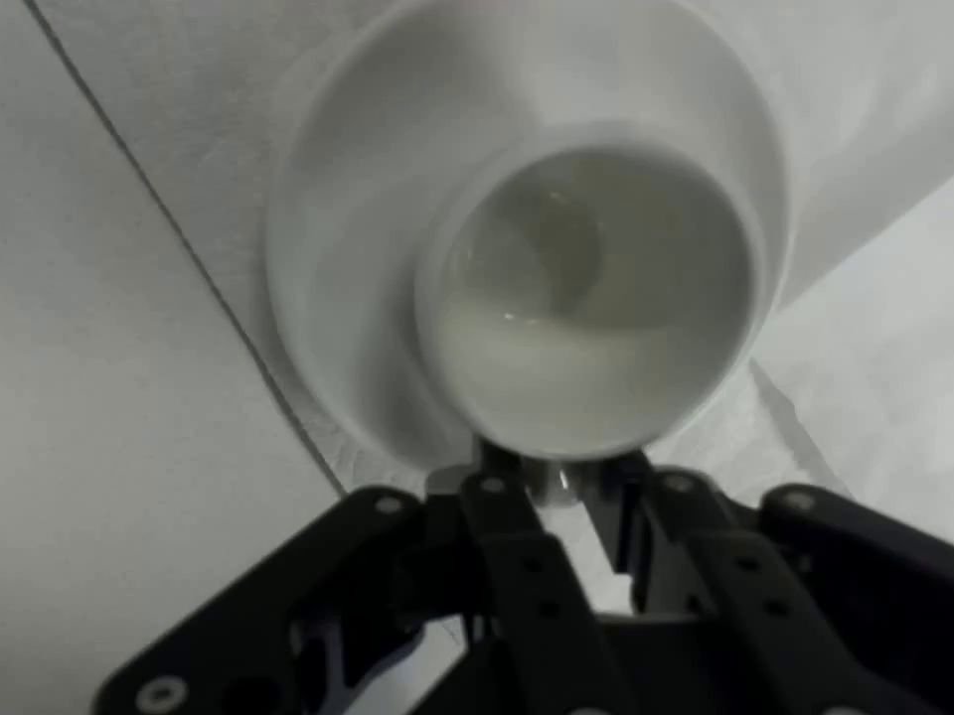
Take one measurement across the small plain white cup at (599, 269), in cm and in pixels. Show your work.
Real size ≈ 7.2 cm
Endpoints: (562, 459), (629, 124)
Size in pixels = √((629 - 562)² + (459 - 124)²) = 342 px
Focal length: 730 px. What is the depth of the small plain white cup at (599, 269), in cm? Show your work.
Distance = focal length × real size / size in pixels = 730 × 7.2 / 342 = 15.4 cm
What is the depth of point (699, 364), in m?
0.15
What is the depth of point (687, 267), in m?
0.15
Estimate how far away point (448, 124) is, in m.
0.16
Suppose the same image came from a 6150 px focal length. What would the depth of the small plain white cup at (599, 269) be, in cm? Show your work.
Distance = focal length × real size / size in pixels = 6150 × 7.2 / 342 = 129.5 cm
